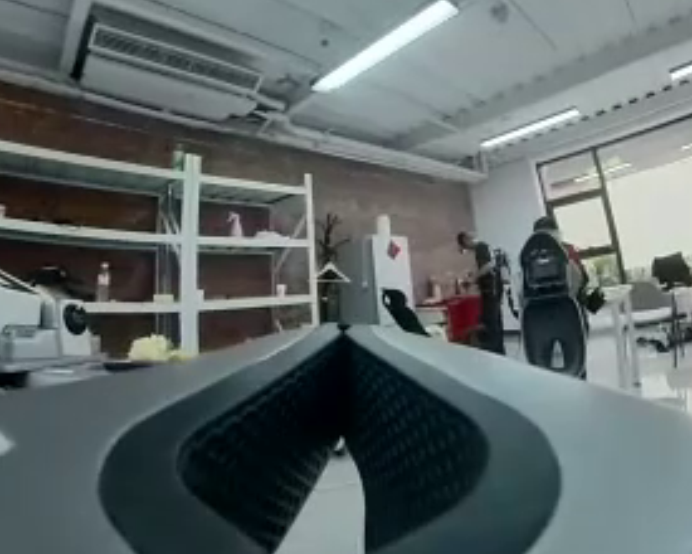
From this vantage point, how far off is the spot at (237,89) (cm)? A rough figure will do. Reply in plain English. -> The spot at (237,89) has a depth from the camera of 257cm.
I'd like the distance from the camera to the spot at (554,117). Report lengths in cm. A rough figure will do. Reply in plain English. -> The spot at (554,117) sits 346cm from the camera.
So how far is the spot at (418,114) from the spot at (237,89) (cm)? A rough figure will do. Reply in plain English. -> Measured point to point, the spot at (418,114) and the spot at (237,89) are 225cm apart.
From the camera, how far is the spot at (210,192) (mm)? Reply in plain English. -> The z-distance from the camera to the spot at (210,192) is 2880mm.
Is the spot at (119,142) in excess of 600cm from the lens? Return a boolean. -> False
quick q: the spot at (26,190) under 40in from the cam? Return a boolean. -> False
